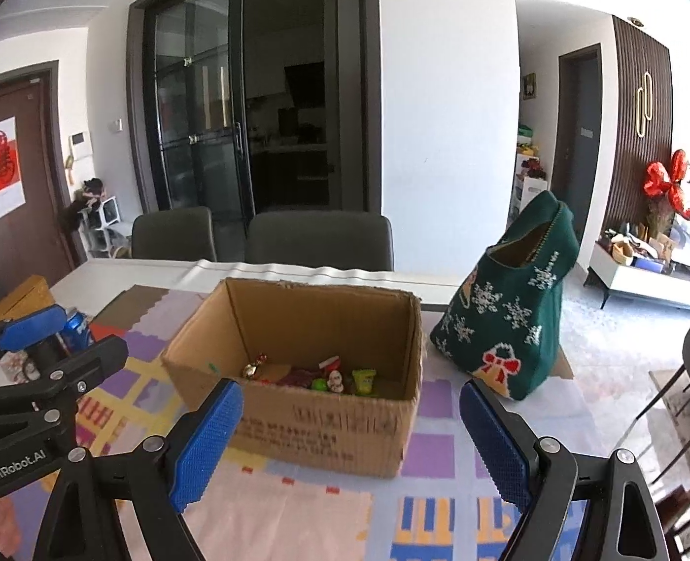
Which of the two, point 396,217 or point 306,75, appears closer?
point 396,217

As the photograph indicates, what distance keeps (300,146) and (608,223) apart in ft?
10.038

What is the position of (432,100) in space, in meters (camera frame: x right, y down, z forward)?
(0.360, -0.755, 1.071)

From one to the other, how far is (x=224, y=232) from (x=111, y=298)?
1218 mm

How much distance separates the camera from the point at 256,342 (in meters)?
0.398

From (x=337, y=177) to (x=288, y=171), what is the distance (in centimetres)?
188.2

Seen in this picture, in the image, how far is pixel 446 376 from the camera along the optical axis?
0.397 m

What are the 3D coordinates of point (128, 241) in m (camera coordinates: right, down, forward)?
(-1.422, -0.276, 1.617)

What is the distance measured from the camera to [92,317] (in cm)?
54.7

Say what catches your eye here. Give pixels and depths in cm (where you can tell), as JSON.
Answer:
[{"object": "blue Pepsi can", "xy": [76, 326]}, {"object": "open cardboard box", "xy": [327, 428], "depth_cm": 22.5}]

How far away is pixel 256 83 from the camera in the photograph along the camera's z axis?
2669 millimetres

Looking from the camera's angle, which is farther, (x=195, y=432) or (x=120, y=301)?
(x=120, y=301)

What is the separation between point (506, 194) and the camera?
47.17 inches

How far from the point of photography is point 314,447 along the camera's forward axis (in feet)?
0.827

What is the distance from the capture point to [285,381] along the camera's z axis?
387 mm

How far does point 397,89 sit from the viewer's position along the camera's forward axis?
1.076m

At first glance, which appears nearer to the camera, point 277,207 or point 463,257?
point 463,257

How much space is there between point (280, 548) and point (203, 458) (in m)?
0.239
